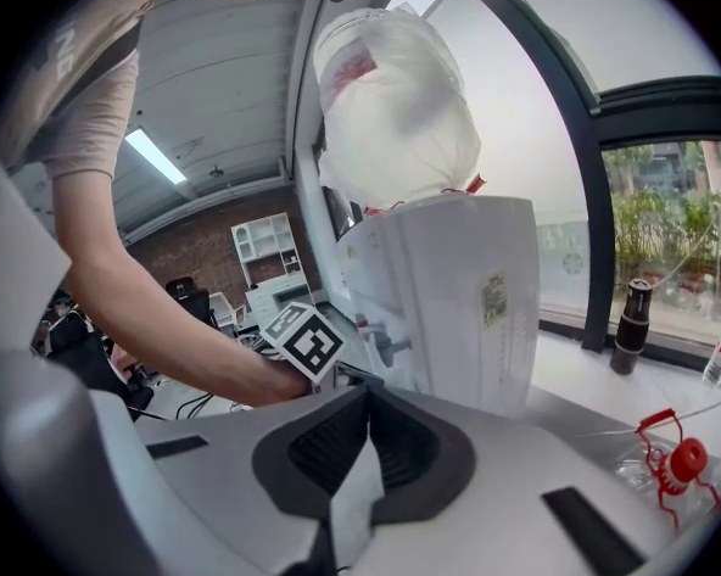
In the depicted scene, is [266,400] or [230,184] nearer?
[266,400]

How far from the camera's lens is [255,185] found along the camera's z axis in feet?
9.288

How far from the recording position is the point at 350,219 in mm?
2318

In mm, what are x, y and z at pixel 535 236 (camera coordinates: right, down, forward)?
(279, -86, 219)

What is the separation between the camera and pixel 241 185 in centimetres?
274.5

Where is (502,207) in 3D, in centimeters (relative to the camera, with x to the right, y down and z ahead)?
(18.0, -10.6, 18.8)

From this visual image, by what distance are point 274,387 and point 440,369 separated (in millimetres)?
199

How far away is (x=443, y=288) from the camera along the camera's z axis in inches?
6.78

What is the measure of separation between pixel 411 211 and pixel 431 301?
87 mm

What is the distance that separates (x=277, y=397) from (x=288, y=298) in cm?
335.9

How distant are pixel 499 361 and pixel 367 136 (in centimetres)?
39.4

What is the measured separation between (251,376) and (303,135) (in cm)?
297.6

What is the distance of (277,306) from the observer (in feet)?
9.517

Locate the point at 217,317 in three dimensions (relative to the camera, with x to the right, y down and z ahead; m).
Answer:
(-2.053, 0.399, 2.270)

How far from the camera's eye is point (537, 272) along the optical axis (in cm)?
23.0

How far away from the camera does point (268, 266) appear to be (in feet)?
10.536

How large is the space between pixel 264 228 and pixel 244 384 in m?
3.448

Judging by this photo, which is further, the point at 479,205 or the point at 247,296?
the point at 247,296

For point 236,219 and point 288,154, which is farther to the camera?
point 236,219

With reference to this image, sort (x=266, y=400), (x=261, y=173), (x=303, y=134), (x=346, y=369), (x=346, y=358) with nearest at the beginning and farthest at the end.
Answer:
(x=266, y=400)
(x=346, y=369)
(x=346, y=358)
(x=303, y=134)
(x=261, y=173)

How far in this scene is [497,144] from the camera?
1.681 ft

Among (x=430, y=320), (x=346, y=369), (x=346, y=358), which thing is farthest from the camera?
(x=346, y=358)

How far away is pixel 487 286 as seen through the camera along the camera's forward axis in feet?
0.628
